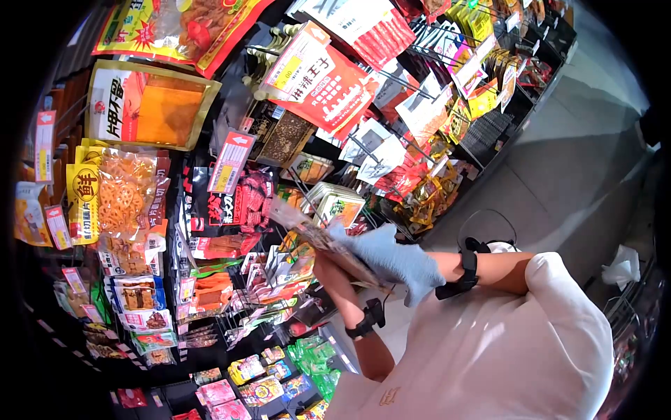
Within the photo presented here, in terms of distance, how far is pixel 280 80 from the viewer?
20.7 centimetres

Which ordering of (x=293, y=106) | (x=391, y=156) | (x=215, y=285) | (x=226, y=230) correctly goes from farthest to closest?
1. (x=215, y=285)
2. (x=391, y=156)
3. (x=226, y=230)
4. (x=293, y=106)

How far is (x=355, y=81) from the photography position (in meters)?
0.388

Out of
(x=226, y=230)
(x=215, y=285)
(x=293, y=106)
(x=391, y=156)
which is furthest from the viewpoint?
(x=215, y=285)

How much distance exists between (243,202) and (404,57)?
2.446 ft

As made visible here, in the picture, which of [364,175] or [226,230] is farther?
[364,175]

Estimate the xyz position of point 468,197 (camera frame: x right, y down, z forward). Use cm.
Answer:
(75.7, -16.5, 112.6)

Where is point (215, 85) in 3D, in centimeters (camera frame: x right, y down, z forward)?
(-20.6, -22.8, 25.0)

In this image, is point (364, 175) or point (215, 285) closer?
point (364, 175)

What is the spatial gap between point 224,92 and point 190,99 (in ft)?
0.697

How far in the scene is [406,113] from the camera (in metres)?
0.502

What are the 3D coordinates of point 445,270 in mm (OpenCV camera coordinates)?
(152, 67, 287)

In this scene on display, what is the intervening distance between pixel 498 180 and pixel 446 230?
0.470 m

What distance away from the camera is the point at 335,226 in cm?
39.6

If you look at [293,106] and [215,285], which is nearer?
[293,106]

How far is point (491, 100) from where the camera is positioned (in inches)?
26.00

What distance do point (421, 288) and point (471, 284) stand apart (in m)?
0.086

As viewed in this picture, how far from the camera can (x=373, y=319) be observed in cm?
43.8

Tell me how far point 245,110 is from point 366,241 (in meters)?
0.435

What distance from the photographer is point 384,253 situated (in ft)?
0.951

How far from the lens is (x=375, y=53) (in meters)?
0.380

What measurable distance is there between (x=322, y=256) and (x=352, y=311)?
0.129 metres

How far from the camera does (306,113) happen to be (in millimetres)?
404
